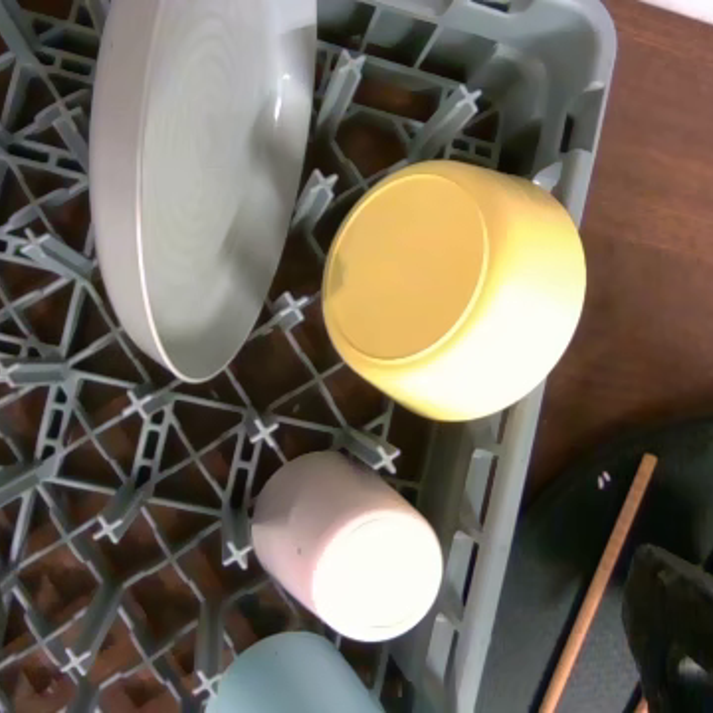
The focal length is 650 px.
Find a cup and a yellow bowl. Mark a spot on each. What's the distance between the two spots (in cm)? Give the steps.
Cup: pixel (345, 543), depth ≈ 25.5 cm
Yellow bowl: pixel (456, 266), depth ≈ 25.1 cm
Difference in the image plane ≈ 11.7 cm
Depth difference = 25.5 - 25.1 = 0.4 cm
Straight-line distance = √(difference in the image plane² + depth difference²) = √(11.7² + 0.4²) = 11.7 cm
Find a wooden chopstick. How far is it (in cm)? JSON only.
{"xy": [636, 494], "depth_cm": 38.4}
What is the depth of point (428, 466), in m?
0.354
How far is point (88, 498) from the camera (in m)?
0.337
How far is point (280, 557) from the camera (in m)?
0.291
